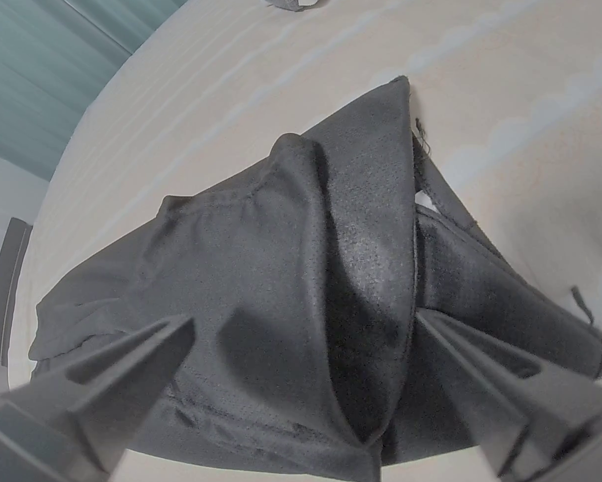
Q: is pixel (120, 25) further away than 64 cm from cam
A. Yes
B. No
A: A
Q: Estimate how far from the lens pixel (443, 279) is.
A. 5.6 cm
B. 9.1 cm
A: B
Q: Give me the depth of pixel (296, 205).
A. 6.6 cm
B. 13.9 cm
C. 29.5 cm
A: B
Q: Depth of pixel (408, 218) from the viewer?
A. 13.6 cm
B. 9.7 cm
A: B
